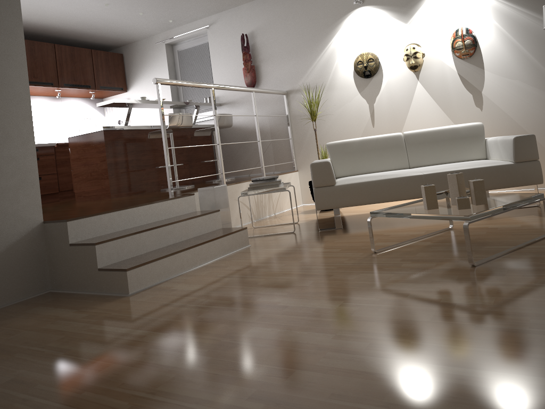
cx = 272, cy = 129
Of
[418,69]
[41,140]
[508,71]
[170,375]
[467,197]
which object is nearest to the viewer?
[170,375]

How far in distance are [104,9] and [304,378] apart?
554 centimetres

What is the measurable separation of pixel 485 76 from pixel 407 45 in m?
0.90

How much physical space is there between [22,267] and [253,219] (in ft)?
8.30

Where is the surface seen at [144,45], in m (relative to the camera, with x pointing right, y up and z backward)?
(-2.04, 1.35, -7.44)

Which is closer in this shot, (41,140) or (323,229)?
(323,229)

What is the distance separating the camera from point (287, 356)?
157cm

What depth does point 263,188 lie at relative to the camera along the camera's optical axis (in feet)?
13.5

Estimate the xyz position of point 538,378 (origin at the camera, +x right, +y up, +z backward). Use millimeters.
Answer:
(702, -656, -1231)

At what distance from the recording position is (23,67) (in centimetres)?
308

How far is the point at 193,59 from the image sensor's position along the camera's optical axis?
7.09 m

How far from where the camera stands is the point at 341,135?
5703 millimetres

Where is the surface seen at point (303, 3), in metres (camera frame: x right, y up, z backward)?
(0.39, 1.61, -5.95)

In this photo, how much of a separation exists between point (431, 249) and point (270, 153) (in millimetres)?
3625

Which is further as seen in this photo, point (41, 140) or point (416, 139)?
point (41, 140)

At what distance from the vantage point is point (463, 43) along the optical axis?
4.88 meters

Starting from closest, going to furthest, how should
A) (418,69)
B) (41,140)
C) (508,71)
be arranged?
(508,71), (418,69), (41,140)

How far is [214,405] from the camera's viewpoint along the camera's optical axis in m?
1.32

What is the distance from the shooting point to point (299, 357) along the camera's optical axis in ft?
5.08

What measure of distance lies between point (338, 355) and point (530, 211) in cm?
269

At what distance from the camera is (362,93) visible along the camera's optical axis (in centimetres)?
555

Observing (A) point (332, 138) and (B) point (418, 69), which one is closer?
(B) point (418, 69)

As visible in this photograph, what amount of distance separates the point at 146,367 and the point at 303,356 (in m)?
0.55
